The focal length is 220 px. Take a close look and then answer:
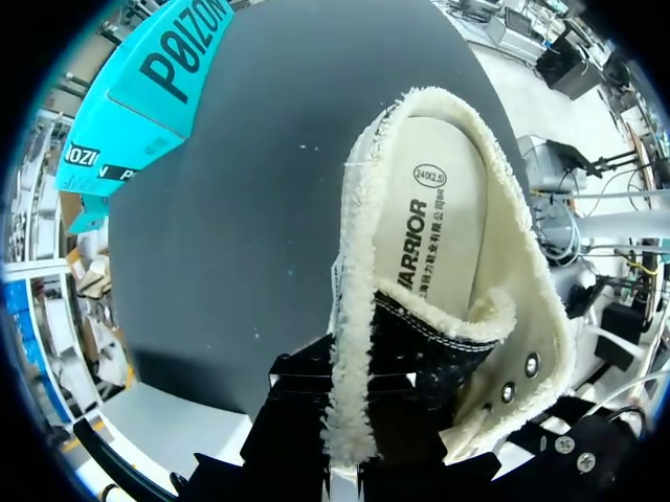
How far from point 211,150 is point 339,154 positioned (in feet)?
0.512

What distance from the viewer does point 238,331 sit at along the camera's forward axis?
0.694 ft

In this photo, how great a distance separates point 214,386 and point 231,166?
0.274m

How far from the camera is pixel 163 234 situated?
0.719 ft

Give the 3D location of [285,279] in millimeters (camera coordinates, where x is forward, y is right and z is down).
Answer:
(205, -52, 22)

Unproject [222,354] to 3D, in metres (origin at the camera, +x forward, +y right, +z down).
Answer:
(0.215, -0.139, 0.114)

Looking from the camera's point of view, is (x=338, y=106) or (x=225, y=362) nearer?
(x=338, y=106)

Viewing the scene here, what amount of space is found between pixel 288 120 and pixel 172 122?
0.511 ft

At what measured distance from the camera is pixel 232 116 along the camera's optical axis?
8.11 inches

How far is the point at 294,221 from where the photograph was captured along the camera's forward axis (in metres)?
0.202

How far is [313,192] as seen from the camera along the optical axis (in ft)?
0.656

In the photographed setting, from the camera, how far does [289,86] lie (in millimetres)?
199

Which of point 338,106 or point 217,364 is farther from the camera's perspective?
point 217,364

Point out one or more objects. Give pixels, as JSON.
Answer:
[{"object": "printed insole", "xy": [440, 225]}, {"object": "shoe", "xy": [525, 314]}, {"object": "black tongue", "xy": [424, 351]}]

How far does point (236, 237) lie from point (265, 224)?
36mm

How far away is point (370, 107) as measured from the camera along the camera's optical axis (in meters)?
0.192

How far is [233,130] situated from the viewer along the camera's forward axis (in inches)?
8.12
